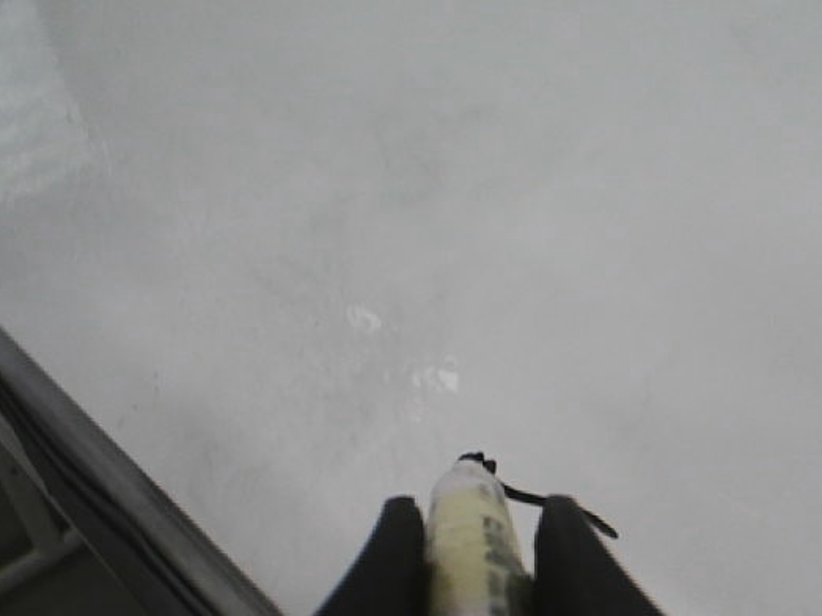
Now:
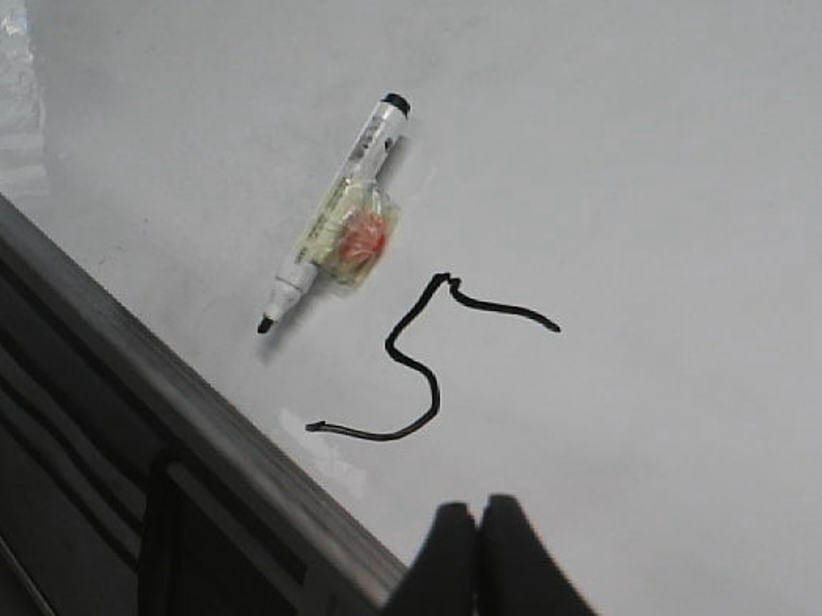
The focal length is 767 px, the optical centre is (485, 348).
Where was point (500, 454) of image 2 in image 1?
out of view
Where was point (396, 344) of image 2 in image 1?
hidden
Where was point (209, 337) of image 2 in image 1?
[239, 519]
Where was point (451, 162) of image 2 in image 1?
[467, 308]
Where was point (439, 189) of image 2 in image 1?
[457, 342]
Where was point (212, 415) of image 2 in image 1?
out of view
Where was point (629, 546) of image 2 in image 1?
out of view
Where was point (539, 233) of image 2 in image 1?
[576, 406]
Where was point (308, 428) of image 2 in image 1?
out of view
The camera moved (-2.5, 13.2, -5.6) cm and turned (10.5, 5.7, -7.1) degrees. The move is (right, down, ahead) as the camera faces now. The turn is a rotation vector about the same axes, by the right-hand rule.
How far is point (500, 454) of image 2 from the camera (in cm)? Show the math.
Match in image 1: out of view, so can't triangulate
Depth ≈ 31.8 cm
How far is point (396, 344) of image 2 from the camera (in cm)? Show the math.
Match in image 1: hidden, so can't triangulate
Depth ≈ 35.2 cm
